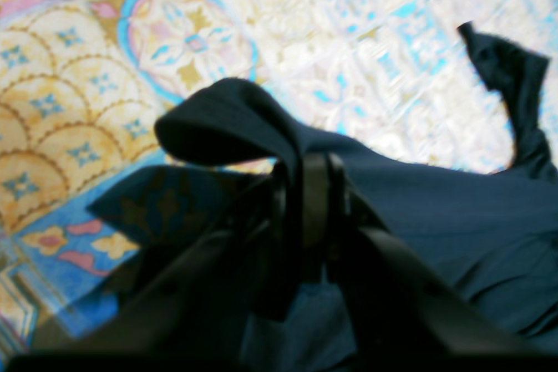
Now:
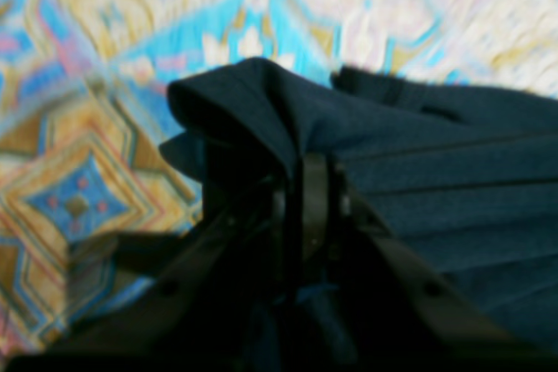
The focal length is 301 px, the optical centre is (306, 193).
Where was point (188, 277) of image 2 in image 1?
on the gripper
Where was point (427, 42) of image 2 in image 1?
hidden
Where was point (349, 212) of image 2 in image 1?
on the gripper
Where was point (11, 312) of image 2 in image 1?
out of view
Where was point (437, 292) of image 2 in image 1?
on the gripper
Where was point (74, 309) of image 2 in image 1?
out of view
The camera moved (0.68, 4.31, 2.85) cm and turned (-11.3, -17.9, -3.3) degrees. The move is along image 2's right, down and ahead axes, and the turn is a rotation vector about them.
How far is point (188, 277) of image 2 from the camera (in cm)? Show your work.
Same point in image 1: it moves with the camera, so can't triangulate
Depth ≈ 6.6 cm
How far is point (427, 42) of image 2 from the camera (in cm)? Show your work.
Same point in image 1: hidden, so can't triangulate
Depth ≈ 18.0 cm
